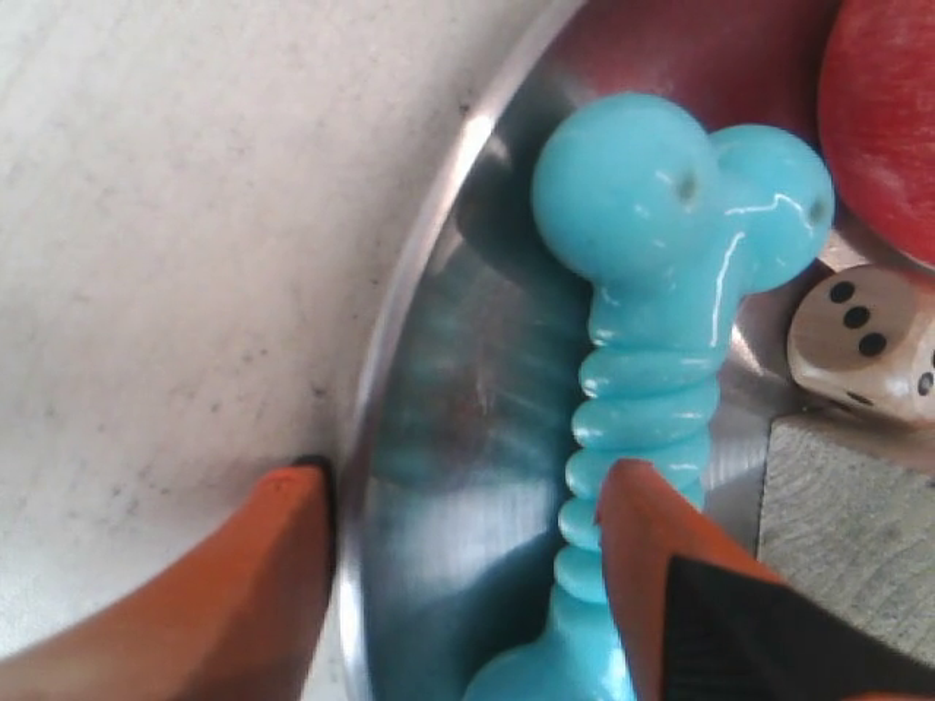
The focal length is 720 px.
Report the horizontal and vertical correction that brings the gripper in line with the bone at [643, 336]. 2.7 centimeters to the right, 2.8 centimeters up
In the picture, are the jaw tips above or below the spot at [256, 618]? above
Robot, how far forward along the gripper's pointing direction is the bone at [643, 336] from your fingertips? 0.7 centimeters
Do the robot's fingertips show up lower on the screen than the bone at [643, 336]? yes
